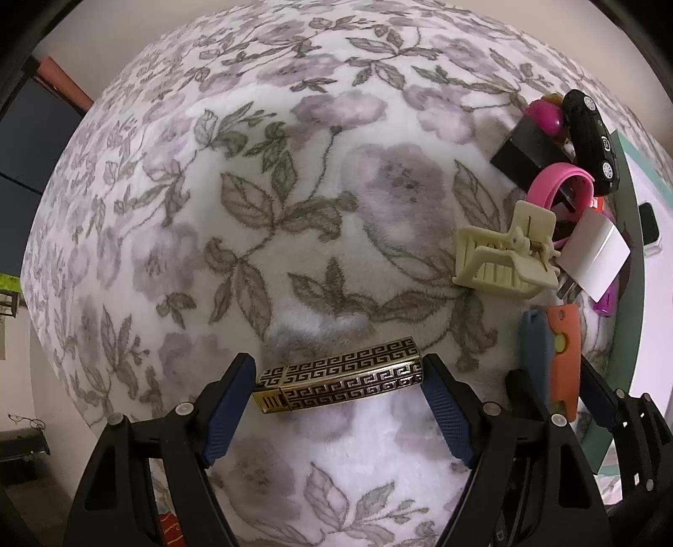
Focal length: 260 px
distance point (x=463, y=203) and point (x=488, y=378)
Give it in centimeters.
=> Just about 10.0 centimeters.
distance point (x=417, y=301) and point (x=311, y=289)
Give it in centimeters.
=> Just about 5.6 centimeters.
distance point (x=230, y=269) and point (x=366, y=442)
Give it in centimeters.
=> Just about 12.6 centimeters.
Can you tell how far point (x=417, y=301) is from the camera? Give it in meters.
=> Looks like 0.129 meters.
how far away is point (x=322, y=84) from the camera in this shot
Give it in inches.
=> The depth is 6.3 inches.
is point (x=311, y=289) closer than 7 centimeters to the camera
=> nope
